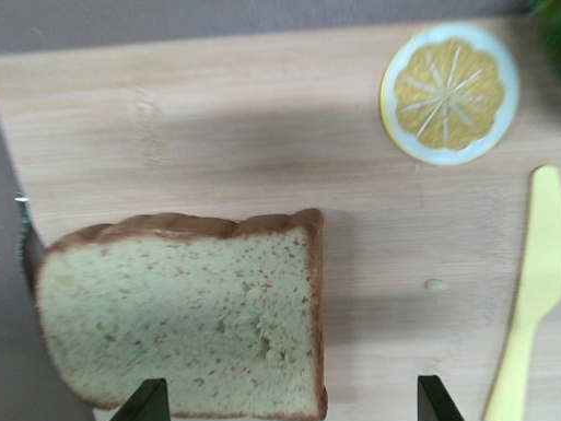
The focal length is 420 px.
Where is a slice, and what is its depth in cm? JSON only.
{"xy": [183, 326], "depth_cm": 21.2}
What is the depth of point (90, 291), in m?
0.21
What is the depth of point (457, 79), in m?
0.18
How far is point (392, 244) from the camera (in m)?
0.21
